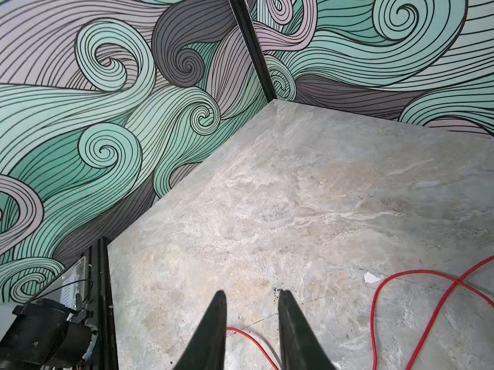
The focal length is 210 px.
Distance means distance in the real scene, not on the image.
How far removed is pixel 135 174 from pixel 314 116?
1.861 feet

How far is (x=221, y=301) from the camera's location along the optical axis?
90 millimetres

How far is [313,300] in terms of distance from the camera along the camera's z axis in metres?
0.31

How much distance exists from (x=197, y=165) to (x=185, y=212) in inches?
9.28

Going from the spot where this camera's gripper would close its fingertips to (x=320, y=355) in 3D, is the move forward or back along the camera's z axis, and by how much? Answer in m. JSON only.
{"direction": "back", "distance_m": 0.040}

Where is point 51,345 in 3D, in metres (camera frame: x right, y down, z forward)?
(-0.314, 0.241, 0.346)

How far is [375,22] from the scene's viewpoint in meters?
0.39

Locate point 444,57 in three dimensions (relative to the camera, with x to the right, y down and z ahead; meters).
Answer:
(0.337, -0.204, 0.345)

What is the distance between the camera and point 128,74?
553 millimetres

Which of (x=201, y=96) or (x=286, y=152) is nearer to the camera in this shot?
(x=286, y=152)

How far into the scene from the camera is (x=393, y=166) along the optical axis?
38.9cm

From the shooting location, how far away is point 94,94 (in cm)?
53.3

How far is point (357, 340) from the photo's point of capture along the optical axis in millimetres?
262

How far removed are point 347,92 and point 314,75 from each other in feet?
0.36

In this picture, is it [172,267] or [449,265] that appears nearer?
[449,265]

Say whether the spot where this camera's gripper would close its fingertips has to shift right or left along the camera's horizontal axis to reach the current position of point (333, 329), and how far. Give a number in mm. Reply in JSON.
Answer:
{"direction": "right", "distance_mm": 115}

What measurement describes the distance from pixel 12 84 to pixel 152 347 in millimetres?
583

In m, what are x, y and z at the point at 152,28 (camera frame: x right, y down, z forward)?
(-0.245, -0.381, 0.542)

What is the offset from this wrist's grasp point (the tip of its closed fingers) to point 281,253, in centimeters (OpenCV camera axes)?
(6.2, 6.8, 28.4)

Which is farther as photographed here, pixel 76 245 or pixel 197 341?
pixel 76 245

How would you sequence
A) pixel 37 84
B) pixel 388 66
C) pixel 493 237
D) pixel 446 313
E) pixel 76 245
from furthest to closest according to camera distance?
1. pixel 76 245
2. pixel 37 84
3. pixel 388 66
4. pixel 493 237
5. pixel 446 313

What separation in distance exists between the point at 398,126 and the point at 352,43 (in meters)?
0.20

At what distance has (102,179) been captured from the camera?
0.62 metres

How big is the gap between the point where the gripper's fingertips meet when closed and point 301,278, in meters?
0.27

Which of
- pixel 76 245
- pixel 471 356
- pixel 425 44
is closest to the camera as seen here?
pixel 471 356

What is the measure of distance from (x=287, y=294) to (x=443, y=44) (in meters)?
0.48

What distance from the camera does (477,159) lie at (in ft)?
1.08
